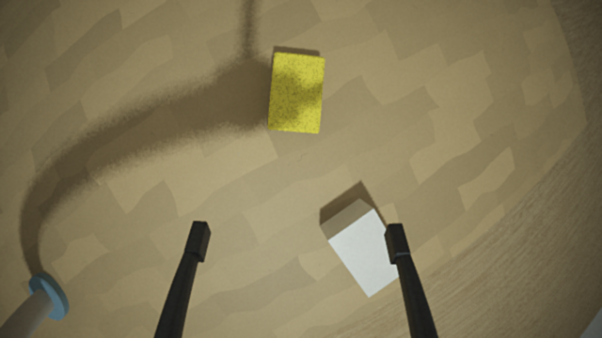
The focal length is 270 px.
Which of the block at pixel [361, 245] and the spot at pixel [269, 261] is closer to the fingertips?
the block at pixel [361, 245]

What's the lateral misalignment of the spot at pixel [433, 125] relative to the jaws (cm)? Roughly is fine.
18 cm to the right

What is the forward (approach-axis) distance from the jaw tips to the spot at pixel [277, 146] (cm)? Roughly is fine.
18 cm

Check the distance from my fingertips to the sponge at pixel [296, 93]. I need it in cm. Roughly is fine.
19 cm

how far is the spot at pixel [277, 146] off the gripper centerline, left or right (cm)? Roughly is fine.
3 cm to the left

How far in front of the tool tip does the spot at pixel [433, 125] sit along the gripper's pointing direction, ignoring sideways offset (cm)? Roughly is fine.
22 cm

